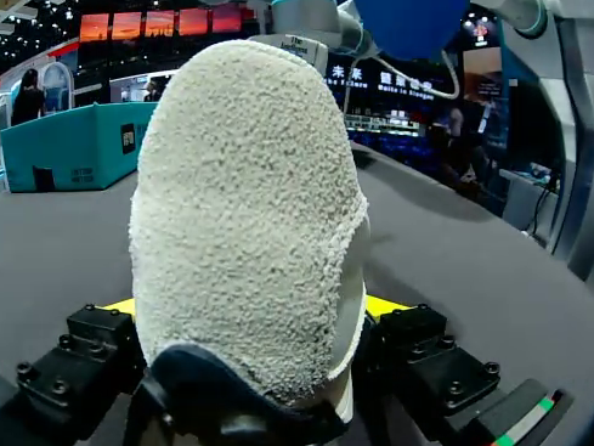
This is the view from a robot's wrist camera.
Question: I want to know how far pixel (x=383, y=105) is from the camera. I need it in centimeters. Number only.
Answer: 233.8

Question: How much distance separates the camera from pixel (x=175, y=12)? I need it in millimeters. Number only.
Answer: 3024

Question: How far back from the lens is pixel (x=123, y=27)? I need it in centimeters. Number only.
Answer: 283.6

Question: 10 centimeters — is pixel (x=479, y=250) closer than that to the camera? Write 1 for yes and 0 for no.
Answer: 0

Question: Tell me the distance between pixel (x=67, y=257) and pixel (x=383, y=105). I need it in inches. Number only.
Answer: 107.6

